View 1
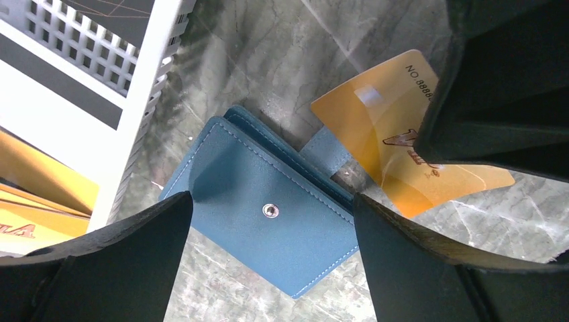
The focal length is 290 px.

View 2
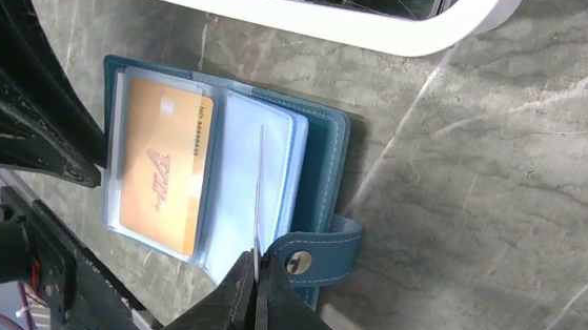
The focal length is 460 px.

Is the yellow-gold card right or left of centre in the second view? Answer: left
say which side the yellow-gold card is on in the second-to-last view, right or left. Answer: right
